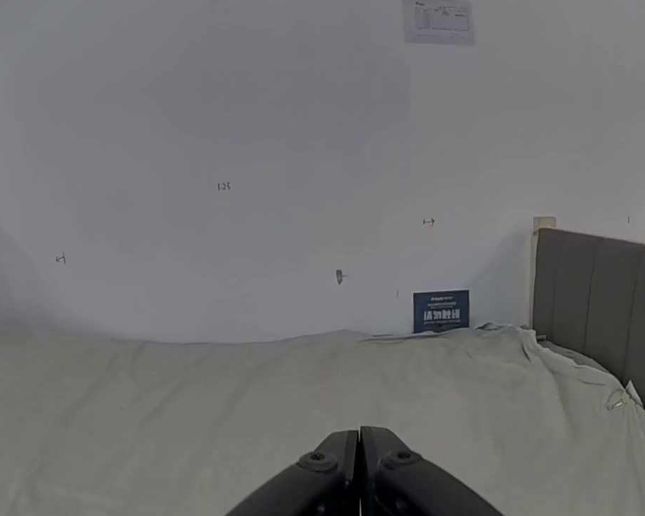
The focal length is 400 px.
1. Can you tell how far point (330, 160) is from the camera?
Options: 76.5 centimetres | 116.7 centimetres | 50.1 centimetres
116.7 centimetres
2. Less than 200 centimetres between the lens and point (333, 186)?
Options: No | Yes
Yes
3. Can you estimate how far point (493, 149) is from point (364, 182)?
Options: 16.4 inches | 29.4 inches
16.4 inches
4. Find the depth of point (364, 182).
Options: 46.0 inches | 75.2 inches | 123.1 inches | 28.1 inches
46.0 inches
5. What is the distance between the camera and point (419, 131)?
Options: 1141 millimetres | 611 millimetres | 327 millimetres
1141 millimetres
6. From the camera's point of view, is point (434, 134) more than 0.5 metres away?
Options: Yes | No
Yes
